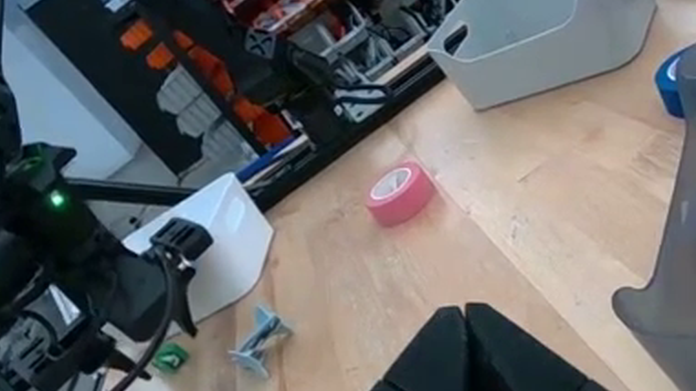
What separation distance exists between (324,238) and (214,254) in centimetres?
10.9

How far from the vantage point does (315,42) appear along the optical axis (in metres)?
2.37

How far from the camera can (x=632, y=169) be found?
0.38 metres

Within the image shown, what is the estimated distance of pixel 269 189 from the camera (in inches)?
29.82

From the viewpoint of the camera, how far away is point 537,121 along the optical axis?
1.674 feet

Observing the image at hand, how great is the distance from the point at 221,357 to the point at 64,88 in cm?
441.4

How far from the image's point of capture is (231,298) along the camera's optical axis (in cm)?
61.0

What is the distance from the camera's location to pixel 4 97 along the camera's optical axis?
17.47 inches

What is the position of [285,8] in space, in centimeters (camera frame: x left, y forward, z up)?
(23.7, 238.0, 72.9)

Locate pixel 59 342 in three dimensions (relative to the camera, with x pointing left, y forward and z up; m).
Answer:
(0.223, 0.471, -0.115)

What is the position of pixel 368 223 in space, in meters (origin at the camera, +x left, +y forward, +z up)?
(-0.020, 0.564, -0.027)

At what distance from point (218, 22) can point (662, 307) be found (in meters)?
0.55

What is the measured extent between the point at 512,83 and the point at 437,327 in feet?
1.63

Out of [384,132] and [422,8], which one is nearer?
[384,132]

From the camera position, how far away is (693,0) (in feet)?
1.66

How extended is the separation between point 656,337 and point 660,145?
0.819ft

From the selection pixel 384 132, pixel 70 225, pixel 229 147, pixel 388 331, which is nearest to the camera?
pixel 388 331

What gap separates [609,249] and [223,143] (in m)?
2.88

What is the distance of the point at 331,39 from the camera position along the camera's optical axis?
2.37 metres

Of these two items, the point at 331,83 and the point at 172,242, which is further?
the point at 331,83

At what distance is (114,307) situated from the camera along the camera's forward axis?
1.478ft

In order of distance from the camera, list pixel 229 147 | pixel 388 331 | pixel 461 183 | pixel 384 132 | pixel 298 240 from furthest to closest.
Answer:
1. pixel 229 147
2. pixel 384 132
3. pixel 298 240
4. pixel 461 183
5. pixel 388 331

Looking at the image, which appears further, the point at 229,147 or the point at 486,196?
the point at 229,147
